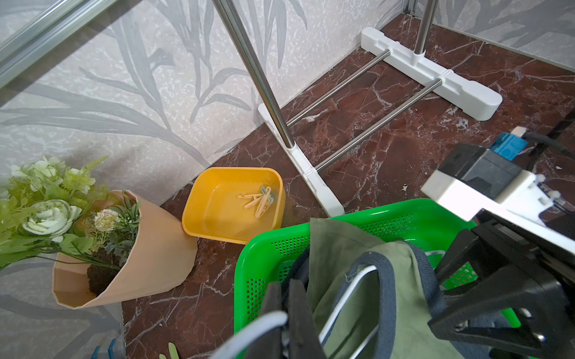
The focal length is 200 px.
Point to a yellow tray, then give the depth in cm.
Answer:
(218,217), 52.1 cm

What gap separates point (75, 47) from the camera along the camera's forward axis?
33.9cm

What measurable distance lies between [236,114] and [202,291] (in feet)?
1.438

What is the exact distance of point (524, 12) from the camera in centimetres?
47.0

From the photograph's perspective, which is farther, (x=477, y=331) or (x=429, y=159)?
(x=429, y=159)

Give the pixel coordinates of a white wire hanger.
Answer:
[261, 326]

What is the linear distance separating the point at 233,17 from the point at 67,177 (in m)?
0.348

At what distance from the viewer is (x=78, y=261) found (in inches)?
15.10

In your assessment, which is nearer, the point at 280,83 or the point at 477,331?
the point at 477,331

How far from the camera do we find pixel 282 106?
0.634m

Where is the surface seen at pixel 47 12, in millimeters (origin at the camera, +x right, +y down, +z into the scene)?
(-351, -229, 296)

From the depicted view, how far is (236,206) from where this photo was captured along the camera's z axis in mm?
518

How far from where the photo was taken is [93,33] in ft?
1.117

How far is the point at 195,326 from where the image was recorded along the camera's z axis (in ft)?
1.413

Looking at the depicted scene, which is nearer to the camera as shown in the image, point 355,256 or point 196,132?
point 355,256

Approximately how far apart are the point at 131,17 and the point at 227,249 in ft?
1.515

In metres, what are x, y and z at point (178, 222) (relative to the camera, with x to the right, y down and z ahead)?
(-0.254, 0.097, 0.476)

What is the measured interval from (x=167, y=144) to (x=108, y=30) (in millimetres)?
241

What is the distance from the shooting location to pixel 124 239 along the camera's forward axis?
375 millimetres
